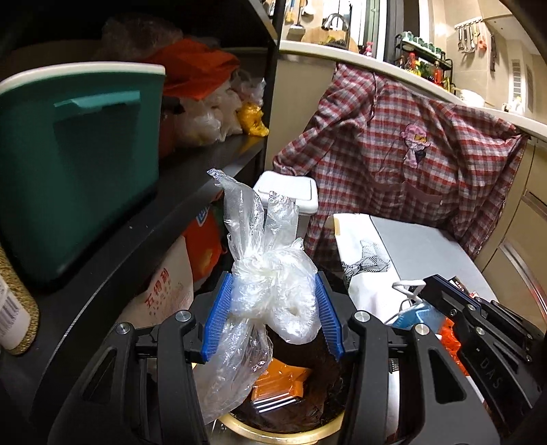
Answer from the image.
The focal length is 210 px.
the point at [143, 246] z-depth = 17 cm
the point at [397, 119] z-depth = 59 cm
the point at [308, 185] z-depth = 67 cm
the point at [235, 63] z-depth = 38 cm
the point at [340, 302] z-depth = 9 cm
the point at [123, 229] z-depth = 18 cm
